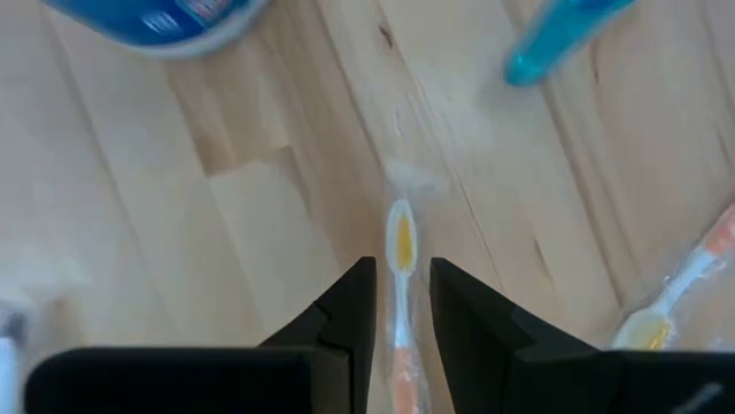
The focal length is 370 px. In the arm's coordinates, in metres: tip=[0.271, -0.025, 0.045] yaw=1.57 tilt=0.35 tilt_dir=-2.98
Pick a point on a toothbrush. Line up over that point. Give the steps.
Toothbrush: pixel (402, 251)
Going straight down, the gripper lands at: (399, 247)
Gap right in the image ≈ 0.001 m
Gap up in the image ≈ -0.002 m
Image right, in the arm's axes = (cos(yaw), sin(yaw)) = (cos(1.57), sin(1.57)) = (0.001, 1.000)
Image up, in the arm's axes = (-sin(yaw), cos(yaw)) = (-1.000, 0.001)
Move = gap right · image right + gap up · image up = 0.001 · (0.001, 1.000) + (-0.002) · (-1.000, 0.001) = (0.002, 0.001) m
New position = tip + move = (0.271, -0.025) + (0.002, 0.001) = (0.273, -0.024) m
Distance to move = √(0.002² + 0.001²) = 0.002 m
Lined up to begin with (within 0.02 m)? 0.002 < 0.02, so yes
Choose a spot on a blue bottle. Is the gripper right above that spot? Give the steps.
Blue bottle: pixel (570, 21)
Going straight down, the gripper lands at: (399, 247)
Gap right in the image ≈ 0.050 m
Gap up in the image ≈ 0.074 m
Image right, in the arm's axes = (cos(yaw), sin(yaw)) = (cos(1.57), sin(1.57)) = (0.001, 1.000)
Image up, in the arm's axes = (-sin(yaw), cos(yaw)) = (-1.000, 0.001)
Move = gap right · image right + gap up · image up = 0.050 · (0.001, 1.000) + 0.074 · (-1.000, 0.001) = (-0.074, 0.050) m
New position = tip + move = (0.271, -0.025) + (-0.074, 0.050) = (0.197, 0.025) m
Distance to move = √((-0.074)² + 0.050²) = 0.089 m
Lined up (within 0.02 m)? 0.089 ≥ 0.02, so no
